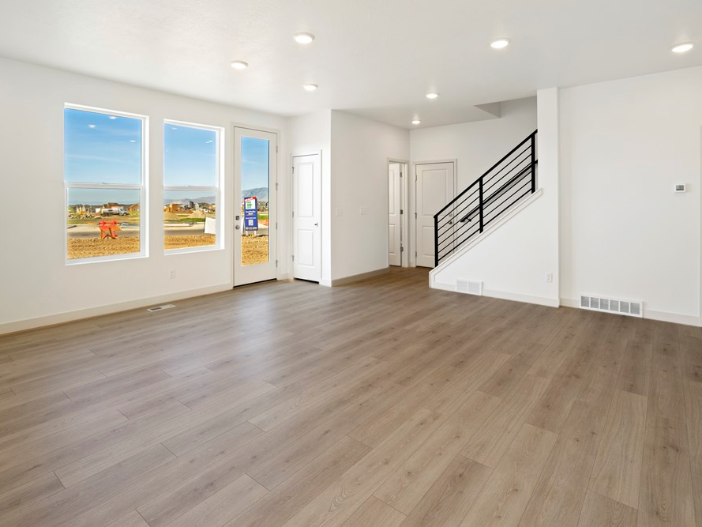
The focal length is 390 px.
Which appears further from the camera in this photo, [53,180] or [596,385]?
[53,180]

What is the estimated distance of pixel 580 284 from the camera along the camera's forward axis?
5.10 metres

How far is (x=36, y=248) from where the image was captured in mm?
4467

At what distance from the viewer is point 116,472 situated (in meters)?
2.01

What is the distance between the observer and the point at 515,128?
23.1 ft

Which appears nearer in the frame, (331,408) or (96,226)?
(331,408)

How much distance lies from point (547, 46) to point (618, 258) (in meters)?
2.71

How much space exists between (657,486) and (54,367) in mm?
4264

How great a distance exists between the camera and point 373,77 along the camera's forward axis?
15.6 feet

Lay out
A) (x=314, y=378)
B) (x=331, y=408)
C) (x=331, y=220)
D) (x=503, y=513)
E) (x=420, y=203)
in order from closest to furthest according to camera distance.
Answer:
(x=503, y=513) → (x=331, y=408) → (x=314, y=378) → (x=331, y=220) → (x=420, y=203)

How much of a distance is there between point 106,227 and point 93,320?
120cm

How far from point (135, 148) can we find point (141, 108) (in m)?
0.52

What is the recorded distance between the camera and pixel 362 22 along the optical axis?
3311 millimetres

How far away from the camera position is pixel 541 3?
2.98 m

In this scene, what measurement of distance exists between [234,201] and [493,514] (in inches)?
223

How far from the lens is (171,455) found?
215 cm

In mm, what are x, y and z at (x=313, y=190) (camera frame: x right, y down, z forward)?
(-650, -1254, 6796)

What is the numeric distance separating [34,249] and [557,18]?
569 centimetres

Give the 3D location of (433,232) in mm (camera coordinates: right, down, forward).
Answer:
(1754, -655, 8317)

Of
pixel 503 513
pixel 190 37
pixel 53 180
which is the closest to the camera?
pixel 503 513

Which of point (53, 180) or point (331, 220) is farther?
point (331, 220)

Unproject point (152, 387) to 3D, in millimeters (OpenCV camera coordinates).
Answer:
(-1486, 931, 2987)

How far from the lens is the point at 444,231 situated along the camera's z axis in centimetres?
769
